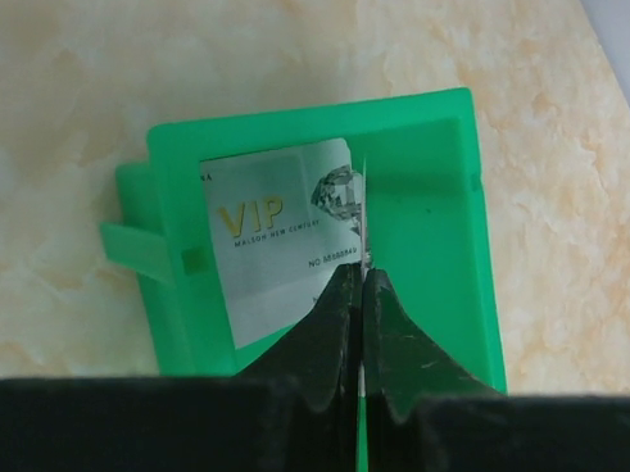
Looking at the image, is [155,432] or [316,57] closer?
[155,432]

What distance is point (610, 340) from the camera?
425 millimetres

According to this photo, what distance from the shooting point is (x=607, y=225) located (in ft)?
1.356

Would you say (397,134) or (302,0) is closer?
(397,134)

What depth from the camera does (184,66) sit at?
22.0 cm

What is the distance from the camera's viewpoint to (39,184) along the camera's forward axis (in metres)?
0.195

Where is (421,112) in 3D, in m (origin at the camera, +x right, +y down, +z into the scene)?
(0.036, -0.042, 0.185)

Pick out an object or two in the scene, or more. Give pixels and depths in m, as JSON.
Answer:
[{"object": "green bin", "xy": [436, 226], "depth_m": 0.217}]

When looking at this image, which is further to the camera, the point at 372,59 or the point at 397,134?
the point at 372,59

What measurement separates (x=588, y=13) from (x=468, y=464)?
0.439 metres

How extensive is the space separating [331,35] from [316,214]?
91 millimetres

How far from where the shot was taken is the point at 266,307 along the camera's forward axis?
221 millimetres

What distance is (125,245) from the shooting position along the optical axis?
18.1 cm

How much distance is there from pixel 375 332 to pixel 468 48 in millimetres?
260

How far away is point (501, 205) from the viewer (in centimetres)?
33.7

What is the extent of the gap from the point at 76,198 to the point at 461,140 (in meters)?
0.139

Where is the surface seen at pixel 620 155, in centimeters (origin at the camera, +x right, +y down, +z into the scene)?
(24.2, -6.3, 41.8)

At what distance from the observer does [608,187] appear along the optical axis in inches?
16.15
